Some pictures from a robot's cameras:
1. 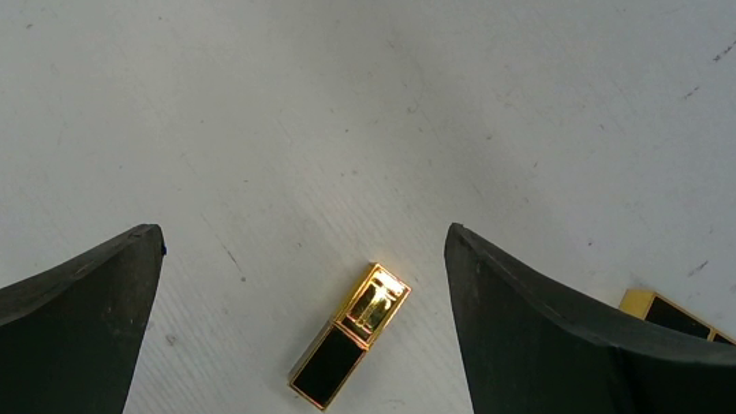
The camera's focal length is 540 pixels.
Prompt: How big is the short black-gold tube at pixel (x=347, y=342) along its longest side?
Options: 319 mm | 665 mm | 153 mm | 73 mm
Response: 73 mm

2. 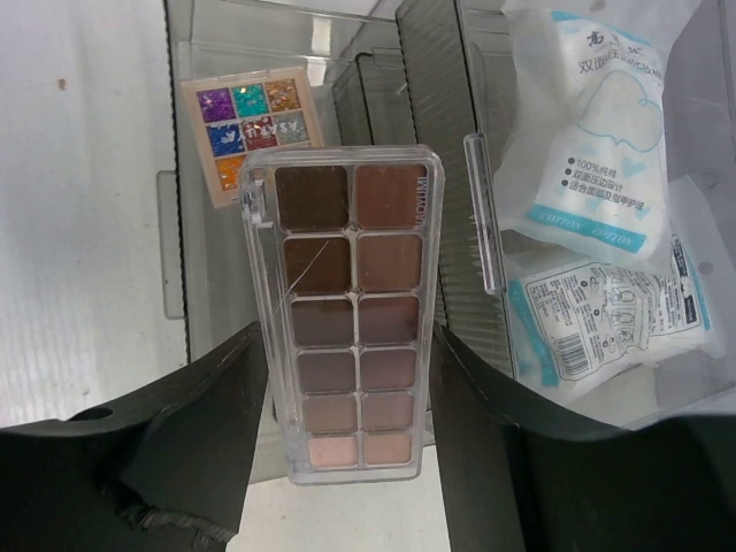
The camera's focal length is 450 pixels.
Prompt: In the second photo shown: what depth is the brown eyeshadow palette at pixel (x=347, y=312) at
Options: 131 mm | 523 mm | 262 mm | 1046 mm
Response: 131 mm

